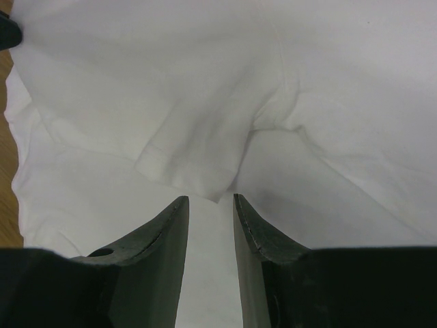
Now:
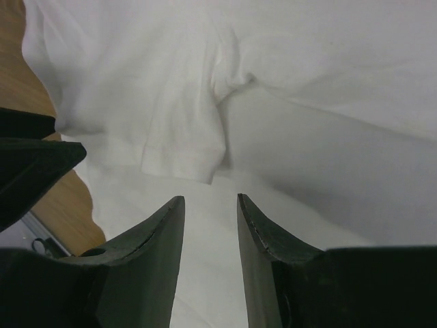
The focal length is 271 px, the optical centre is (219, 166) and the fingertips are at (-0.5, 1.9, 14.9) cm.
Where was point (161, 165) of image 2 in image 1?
[164, 170]
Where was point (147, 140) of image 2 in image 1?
[155, 138]
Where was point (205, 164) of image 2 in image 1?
[214, 182]
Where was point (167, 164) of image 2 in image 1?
[170, 171]
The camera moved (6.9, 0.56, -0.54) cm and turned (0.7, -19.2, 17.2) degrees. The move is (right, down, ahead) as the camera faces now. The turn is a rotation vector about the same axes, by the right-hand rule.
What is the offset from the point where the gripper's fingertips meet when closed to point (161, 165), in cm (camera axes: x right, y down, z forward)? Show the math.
In image 1: (164, 170)
Lens distortion: small
Without the rotation = (164, 170) rotated by (-0.7, 19.2, -17.2) degrees = (259, 176)
Parallax in x = 259 - 161 = 98 px
Pixels from centre = 259 - 219 = 40 px
Depth = (focal length × move right - pixels from centre × move ahead) / parallax = (271 × 6.9 - 40 × (-0.54)) / 98 = (1869.9 - (-21.6)) / 98 = 1891.5 / 98 = 19.3 cm
Right of the camera = (x - centre x) × depth / focal length = (161 - 219) × 19.3 / 271 = -4.1 cm
Down from the camera = (y - centre y) × depth / focal length = (165 - 166) × 19.3 / 271 = -0.1 cm
From the fingertips = (right, down, depth) - fingertips = (-4.1, -0.1, 19.3) - (-0.5, 1.9, 14.9) = (-3.6, -2.0, 4.4) cm
Would the fingertips close on that exact spot? no
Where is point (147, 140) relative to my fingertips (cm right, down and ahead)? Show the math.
In image 1: (155, 138)
Lens distortion: small
Without the rotation = (155, 138) rotated by (-0.7, 19.2, -17.2) degrees = (241, 148)
Parallax in x = 241 - 147 = 94 px
Pixels from centre = 241 - 219 = 22 px
Depth = (focal length × move right - pixels from centre × move ahead) / parallax = (271 × 6.9 - 22 × (-0.54)) / 94 = (1869.9 - (-11.88)) / 94 = 1881.78 / 94 = 20.0 cm
Right of the camera = (x - centre x) × depth / focal length = (147 - 219) × 20.0 / 271 = -5.3 cm
Down from the camera = (y - centre y) × depth / focal length = (140 - 166) × 20.0 / 271 = -1.9 cm
From the fingertips = (right, down, depth) - fingertips = (-5.3, -1.9, 20.0) - (-0.5, 1.9, 14.9) = (-4.8, -3.8, 5.1) cm
Would the fingertips close on that exact spot? no
